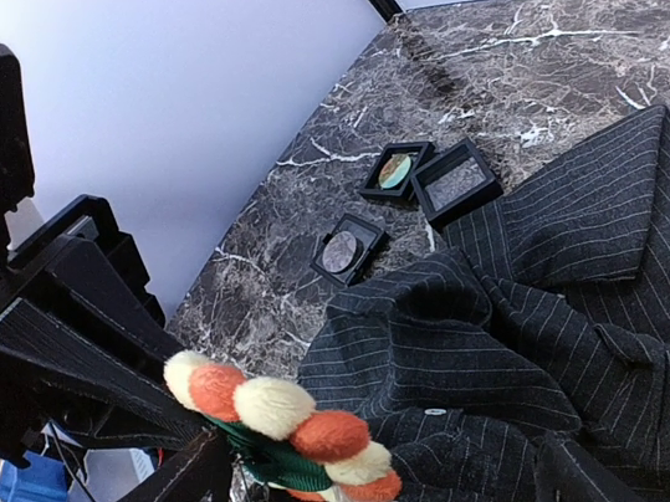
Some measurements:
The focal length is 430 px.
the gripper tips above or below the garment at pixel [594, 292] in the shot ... below
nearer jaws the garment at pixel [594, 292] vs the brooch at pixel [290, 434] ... the brooch
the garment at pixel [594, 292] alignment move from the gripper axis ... right: 139 mm and down: 55 mm
